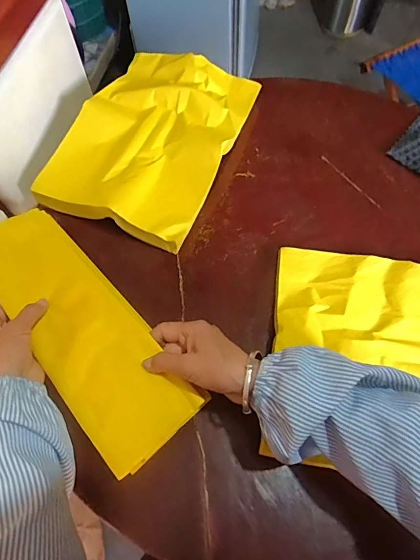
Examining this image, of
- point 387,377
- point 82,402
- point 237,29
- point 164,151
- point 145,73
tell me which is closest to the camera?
point 387,377

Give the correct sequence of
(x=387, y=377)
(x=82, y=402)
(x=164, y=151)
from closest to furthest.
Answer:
(x=387, y=377) < (x=82, y=402) < (x=164, y=151)

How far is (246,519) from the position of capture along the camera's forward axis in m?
0.415

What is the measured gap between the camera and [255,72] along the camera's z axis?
1.581 meters

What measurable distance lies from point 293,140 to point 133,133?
0.270 m

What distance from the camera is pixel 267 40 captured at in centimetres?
153.6

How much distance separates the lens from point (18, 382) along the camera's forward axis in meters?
0.372

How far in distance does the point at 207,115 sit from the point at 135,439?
48.8 cm

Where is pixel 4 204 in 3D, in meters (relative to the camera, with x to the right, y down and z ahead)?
(-0.340, -0.126, 0.616)

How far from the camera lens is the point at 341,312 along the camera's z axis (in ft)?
1.632

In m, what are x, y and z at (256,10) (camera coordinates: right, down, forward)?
(0.166, -0.966, 1.360)

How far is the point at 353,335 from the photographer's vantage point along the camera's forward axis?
488 mm

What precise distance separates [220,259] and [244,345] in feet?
0.417

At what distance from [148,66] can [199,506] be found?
2.261ft

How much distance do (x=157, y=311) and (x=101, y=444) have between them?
185mm

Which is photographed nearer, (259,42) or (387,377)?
(387,377)

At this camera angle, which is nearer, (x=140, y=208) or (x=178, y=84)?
(x=140, y=208)

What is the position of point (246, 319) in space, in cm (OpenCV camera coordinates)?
(4.7, 5.2, 51.9)

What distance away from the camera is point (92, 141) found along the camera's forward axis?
622 mm

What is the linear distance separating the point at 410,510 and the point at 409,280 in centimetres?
27.9

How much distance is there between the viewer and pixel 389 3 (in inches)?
61.96

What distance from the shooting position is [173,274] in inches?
21.35
